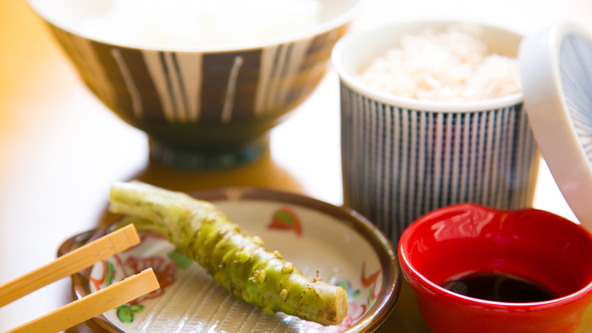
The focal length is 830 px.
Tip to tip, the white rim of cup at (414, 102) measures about three inches.
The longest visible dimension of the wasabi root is four inches.
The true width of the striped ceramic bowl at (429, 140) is four inches.
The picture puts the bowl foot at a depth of eighteen inches.
